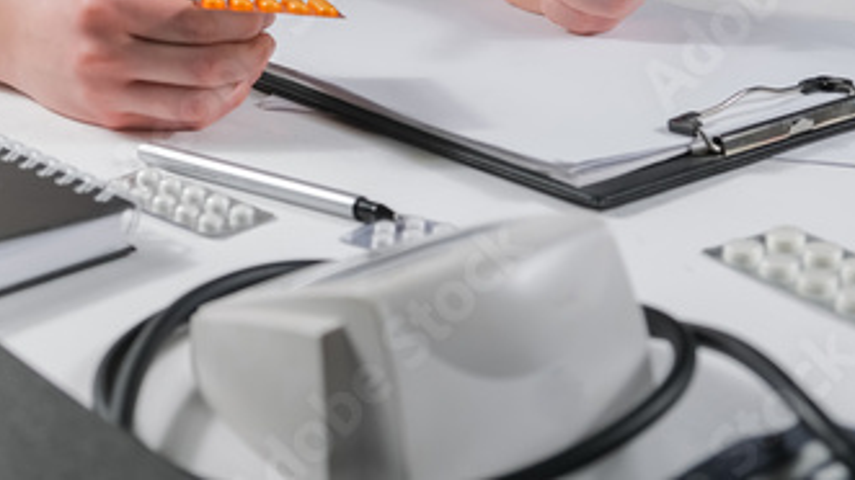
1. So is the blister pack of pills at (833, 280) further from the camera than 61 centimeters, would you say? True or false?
true
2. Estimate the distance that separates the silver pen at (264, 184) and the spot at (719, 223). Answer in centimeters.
Around 19.5 centimeters.
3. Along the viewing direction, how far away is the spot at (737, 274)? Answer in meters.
0.950 meters, roughly.
